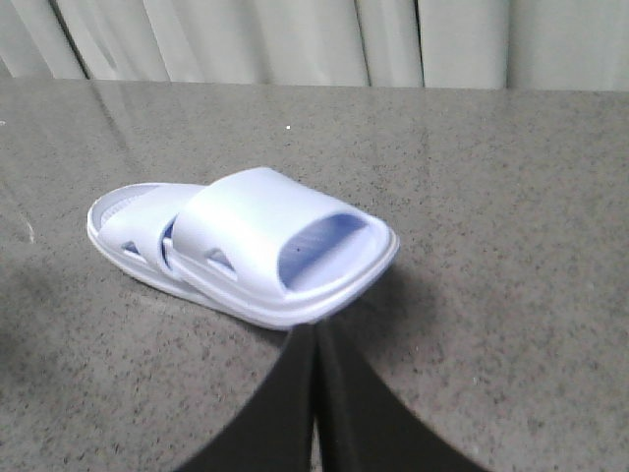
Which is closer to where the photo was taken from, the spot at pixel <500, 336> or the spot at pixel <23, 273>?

spot at pixel <500, 336>

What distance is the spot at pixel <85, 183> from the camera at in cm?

55.9

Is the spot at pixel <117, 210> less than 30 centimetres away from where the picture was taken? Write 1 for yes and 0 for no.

0

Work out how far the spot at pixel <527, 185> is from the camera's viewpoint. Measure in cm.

39.4

